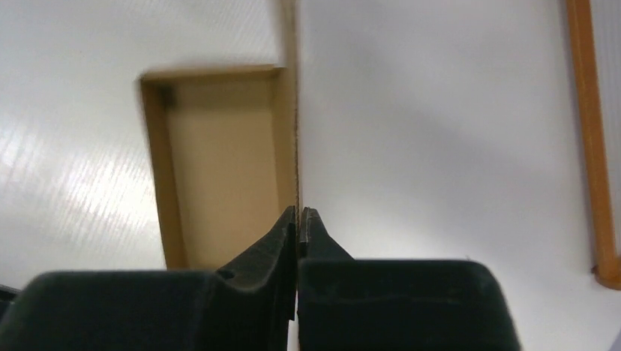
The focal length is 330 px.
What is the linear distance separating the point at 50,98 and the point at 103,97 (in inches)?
1.44

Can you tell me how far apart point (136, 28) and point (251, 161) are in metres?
0.14

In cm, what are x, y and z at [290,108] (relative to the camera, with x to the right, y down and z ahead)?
(-1.8, -6.0, 29.0)

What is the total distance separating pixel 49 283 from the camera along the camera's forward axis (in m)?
0.03

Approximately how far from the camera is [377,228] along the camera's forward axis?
0.34 m

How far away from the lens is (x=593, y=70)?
339 millimetres

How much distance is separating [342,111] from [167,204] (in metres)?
0.18

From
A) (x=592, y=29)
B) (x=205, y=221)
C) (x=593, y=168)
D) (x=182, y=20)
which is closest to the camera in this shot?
(x=182, y=20)

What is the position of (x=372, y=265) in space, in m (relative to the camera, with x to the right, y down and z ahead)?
(0.007, 0.010, 0.035)

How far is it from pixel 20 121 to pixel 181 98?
119mm

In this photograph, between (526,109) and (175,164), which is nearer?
(175,164)

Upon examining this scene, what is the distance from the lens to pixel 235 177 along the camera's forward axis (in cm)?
29.3

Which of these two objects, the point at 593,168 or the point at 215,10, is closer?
the point at 215,10

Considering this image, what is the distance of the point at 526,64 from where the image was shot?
0.34 meters

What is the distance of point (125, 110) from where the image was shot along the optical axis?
265 millimetres

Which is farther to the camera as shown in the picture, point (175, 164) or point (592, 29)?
point (592, 29)

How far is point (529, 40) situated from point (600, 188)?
7.74 inches

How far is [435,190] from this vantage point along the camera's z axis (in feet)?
1.14

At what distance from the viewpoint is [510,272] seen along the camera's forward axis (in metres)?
0.39

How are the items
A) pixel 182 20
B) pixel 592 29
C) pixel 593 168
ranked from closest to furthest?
pixel 182 20
pixel 592 29
pixel 593 168

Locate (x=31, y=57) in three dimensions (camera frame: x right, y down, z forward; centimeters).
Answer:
(-21.0, -8.9, 24.4)

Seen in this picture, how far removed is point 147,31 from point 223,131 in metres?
0.10

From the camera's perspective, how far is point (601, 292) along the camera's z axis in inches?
17.19
